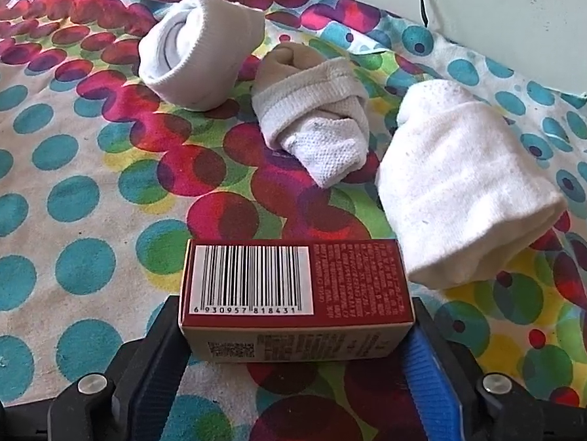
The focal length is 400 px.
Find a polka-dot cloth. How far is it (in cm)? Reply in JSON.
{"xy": [12, 233], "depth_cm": 13.7}
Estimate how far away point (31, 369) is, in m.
0.106
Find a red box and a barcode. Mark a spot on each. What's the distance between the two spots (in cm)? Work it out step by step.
Red box: pixel (255, 302), depth ≈ 10.1 cm
Barcode: pixel (234, 278), depth ≈ 10.4 cm
Offset across the image ≈ 0.8 cm
Depth offset = 10.4 − 10.1 = 0.3 cm
Straight-line distance = √(offset across the image² + depth offset²) = √(0.8² + 0.3²) = 0.9 cm
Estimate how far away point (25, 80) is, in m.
0.204
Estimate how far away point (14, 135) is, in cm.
17.3
